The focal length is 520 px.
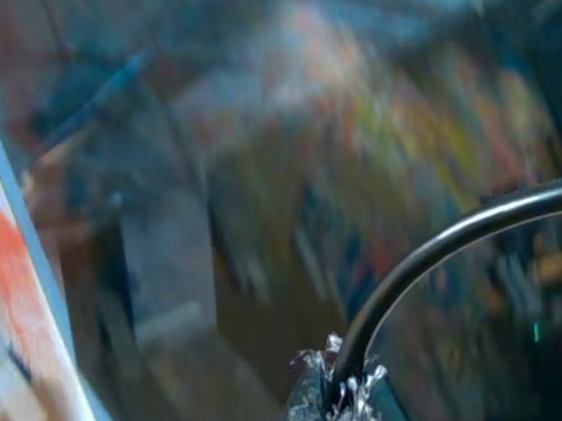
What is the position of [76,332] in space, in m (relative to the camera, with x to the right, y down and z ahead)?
(-0.400, 0.241, 1.058)

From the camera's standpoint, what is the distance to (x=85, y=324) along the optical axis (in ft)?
3.523

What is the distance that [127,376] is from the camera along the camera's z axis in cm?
105.9

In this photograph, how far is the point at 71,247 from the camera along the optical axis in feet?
3.747

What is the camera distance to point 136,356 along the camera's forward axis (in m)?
1.041

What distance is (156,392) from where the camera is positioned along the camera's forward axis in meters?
1.003

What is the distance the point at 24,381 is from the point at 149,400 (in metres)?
0.219

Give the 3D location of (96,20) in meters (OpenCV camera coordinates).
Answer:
(-0.347, -0.362, 1.033)

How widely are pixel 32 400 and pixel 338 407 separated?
1033mm

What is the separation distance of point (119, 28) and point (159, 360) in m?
0.631

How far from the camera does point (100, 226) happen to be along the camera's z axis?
3.596 feet

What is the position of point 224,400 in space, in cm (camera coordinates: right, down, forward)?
(-9.3, 32.4, 88.5)

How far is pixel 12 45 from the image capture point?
110.4cm

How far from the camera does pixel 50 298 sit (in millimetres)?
1049

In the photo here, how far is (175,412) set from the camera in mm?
964
